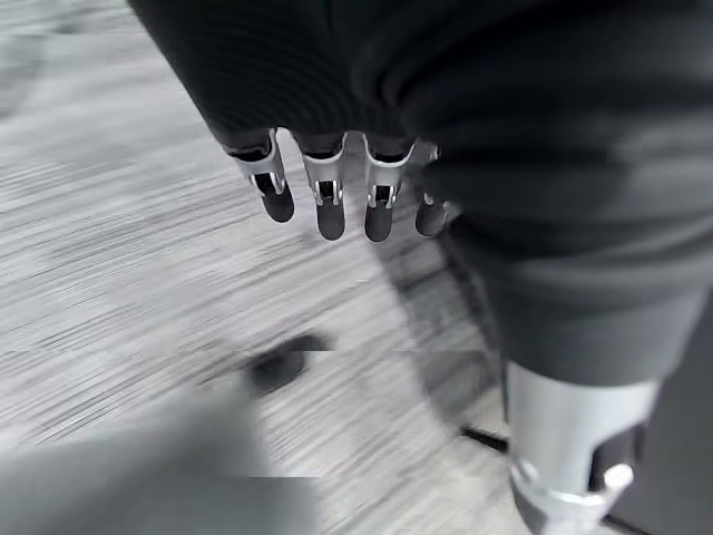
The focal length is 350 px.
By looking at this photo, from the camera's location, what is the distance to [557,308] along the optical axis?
0.07m

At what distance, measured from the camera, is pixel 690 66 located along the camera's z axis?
42 mm

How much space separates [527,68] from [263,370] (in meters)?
0.56

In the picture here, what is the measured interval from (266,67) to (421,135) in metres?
0.03

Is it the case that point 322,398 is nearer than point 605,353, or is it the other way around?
point 605,353

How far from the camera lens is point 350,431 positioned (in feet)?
1.97

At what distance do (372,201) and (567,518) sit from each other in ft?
0.45

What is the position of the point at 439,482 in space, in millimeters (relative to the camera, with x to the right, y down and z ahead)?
(142, 363, 653)

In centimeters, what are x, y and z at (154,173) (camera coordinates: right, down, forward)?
(-32.7, -18.0, 54.6)

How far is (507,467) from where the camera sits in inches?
28.14

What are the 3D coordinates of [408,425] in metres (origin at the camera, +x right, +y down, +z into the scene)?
(0.083, 0.253, 0.644)

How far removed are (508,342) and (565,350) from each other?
0.043ft

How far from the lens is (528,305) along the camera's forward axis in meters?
0.07

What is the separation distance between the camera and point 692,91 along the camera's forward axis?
0.04 m

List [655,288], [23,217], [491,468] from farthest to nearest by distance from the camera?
[491,468], [23,217], [655,288]

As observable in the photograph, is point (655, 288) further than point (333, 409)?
No

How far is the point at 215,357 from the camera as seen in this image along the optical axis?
536 millimetres

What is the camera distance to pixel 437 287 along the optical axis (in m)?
0.71

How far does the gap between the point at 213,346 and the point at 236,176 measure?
0.931ft

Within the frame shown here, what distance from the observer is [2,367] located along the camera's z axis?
0.45 meters

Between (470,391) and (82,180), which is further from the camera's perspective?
(470,391)

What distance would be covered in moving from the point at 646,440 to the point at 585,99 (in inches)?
17.60

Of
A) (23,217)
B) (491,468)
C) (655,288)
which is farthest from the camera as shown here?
(491,468)
